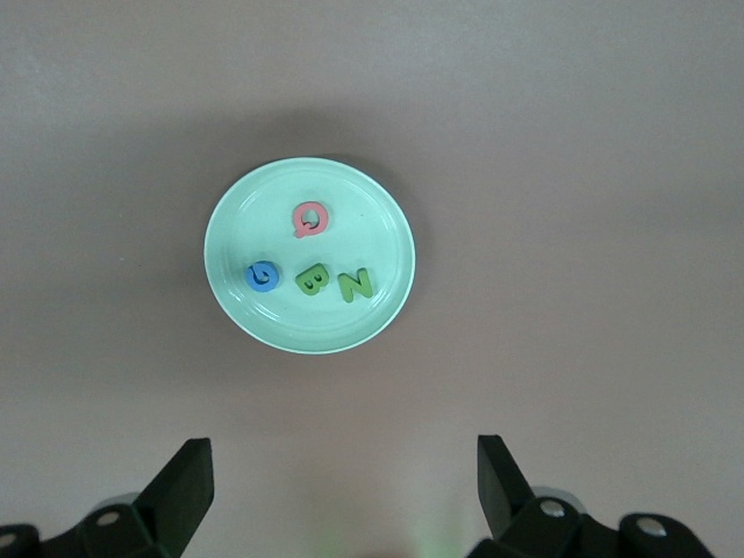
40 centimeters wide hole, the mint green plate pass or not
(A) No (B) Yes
B
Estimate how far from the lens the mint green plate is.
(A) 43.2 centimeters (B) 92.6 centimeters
A
